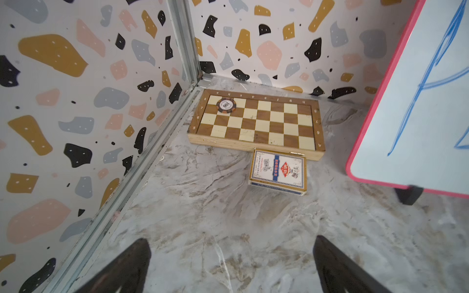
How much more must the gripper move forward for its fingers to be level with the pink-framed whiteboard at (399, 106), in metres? 0.138
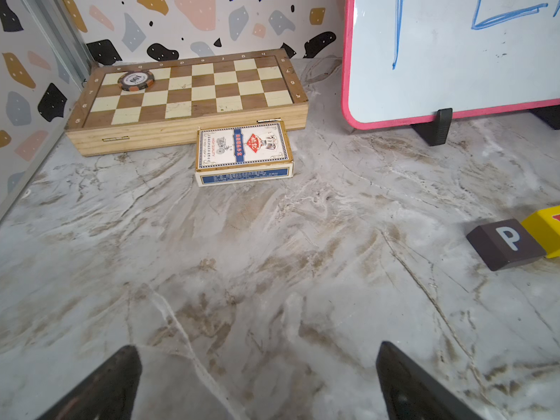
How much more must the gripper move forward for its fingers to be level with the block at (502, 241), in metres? 0.081
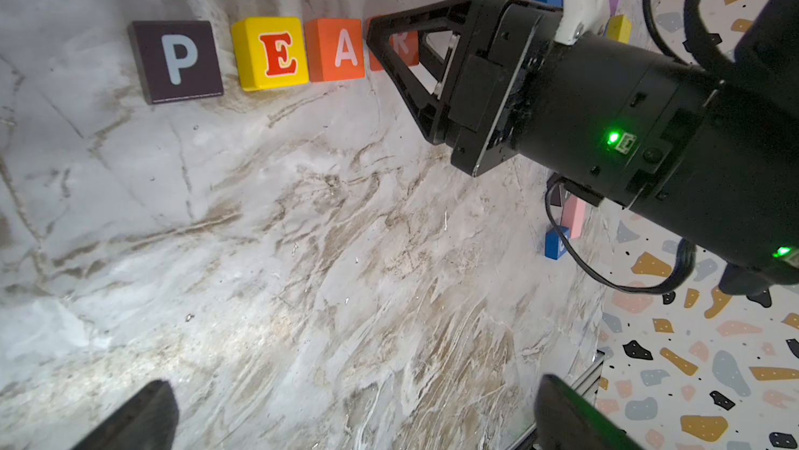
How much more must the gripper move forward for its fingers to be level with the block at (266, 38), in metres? 0.114
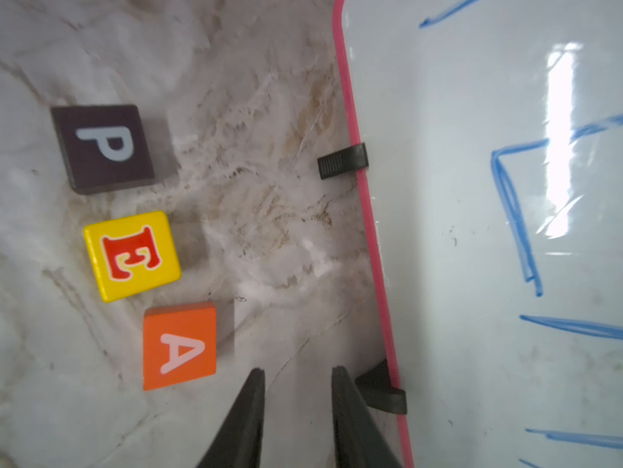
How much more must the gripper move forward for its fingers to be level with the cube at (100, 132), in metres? 0.049
